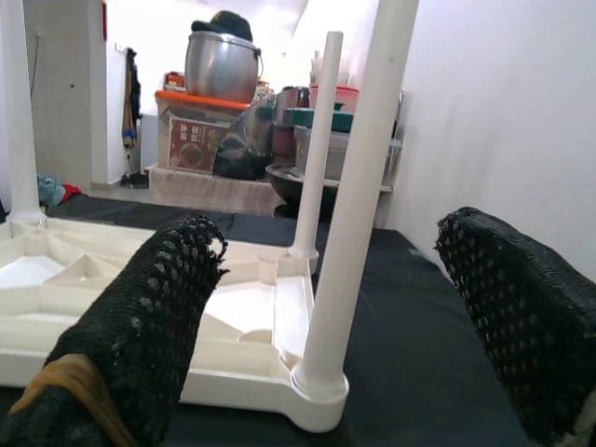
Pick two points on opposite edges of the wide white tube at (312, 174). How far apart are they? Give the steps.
Real span ~ 34.0 cm
Edge pixels: (303, 257), (328, 33)
Span in the image = sqrt((328 - 303)**2 + (257 - 33)**2) = 225 px
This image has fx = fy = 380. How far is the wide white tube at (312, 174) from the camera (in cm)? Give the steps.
Depth = focal length * real span / span in the image = 380 * 34.0 / 225 = 57.4 cm
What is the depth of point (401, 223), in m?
1.005
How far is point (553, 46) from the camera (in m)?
0.581
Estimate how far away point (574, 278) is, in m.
0.065
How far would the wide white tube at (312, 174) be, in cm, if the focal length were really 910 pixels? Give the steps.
Depth = focal length * real span / span in the image = 910 * 34.0 / 225 = 137.5 cm
